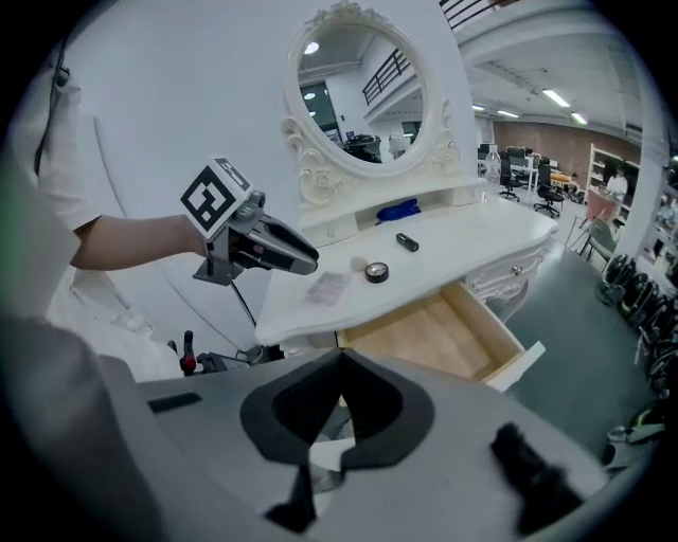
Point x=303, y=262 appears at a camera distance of 20.5 centimetres.
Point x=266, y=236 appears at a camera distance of 18.7 centimetres.
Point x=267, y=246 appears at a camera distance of 17.7 centimetres.
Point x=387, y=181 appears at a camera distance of 53.8 centimetres.
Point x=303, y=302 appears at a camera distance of 33.4 centimetres.
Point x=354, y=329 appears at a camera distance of 40.2 centimetres.
